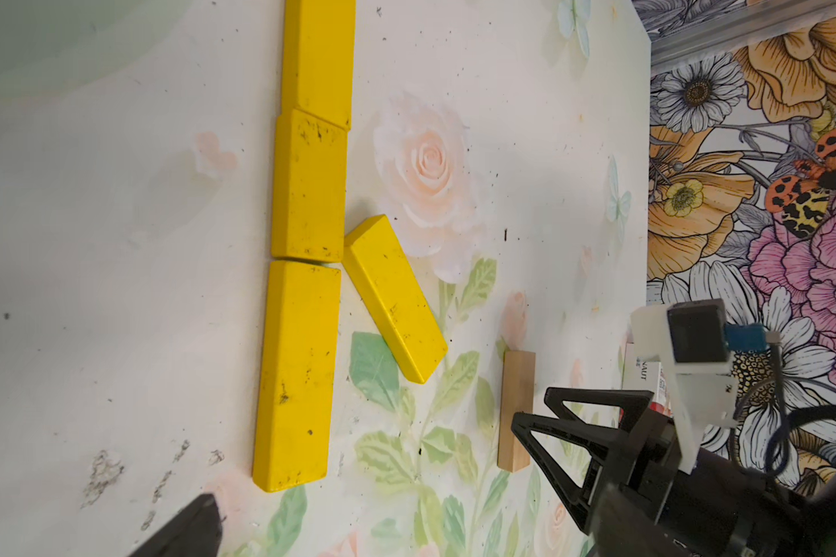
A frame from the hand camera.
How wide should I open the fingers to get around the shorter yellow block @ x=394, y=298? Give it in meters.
0.03m
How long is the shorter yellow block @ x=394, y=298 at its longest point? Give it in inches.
4in
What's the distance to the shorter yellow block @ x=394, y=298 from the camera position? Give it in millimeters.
201mm
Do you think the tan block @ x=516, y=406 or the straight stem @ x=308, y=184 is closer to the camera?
The straight stem
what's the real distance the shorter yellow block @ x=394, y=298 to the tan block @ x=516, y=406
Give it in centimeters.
16cm
